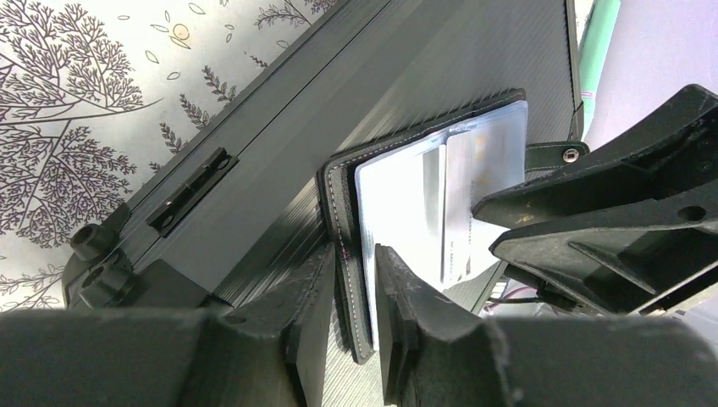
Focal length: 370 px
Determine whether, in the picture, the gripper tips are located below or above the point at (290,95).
below

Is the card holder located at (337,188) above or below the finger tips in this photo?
above

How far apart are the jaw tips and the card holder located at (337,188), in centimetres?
2.9

